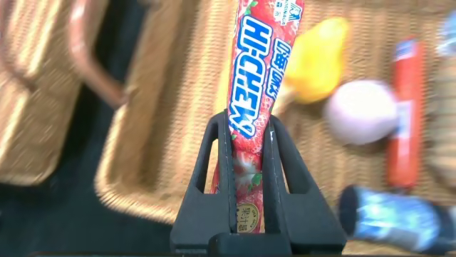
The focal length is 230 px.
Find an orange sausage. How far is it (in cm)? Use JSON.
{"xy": [404, 150], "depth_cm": 23.3}
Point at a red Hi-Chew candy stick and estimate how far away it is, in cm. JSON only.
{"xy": [268, 21], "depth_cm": 10.6}
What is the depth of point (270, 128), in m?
0.117
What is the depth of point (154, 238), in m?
0.254
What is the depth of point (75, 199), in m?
0.266
